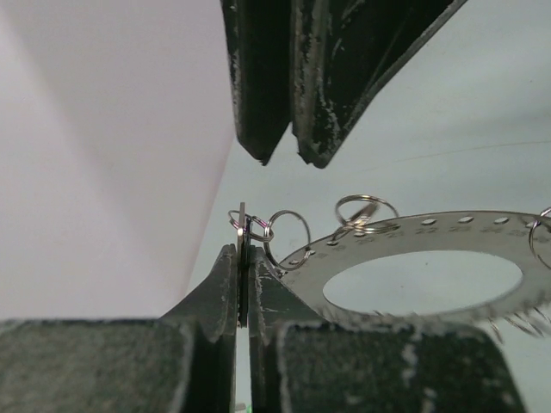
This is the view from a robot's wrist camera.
Distance from camera: which is greater, the spot at pixel (273, 294) or the spot at pixel (248, 159)? Answer in a sentence. The spot at pixel (248, 159) is more distant.
Distance from camera: which is greater, the spot at pixel (326, 122) or the spot at pixel (175, 51)? Answer in a sentence. The spot at pixel (175, 51) is more distant.
Distance from camera: which is greater, the spot at pixel (361, 84) or the spot at pixel (57, 75)? Answer in a sentence. The spot at pixel (57, 75) is more distant.
